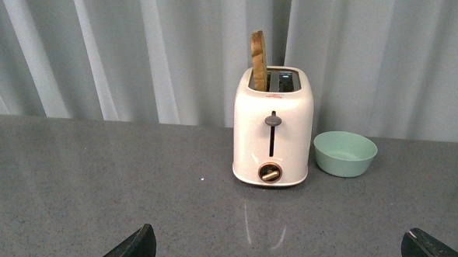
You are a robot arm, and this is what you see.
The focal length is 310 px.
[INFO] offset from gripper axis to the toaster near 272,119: right: 3 centimeters, down: 9 centimeters
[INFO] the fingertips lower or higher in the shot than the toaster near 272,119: lower
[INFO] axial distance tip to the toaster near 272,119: 35 centimeters
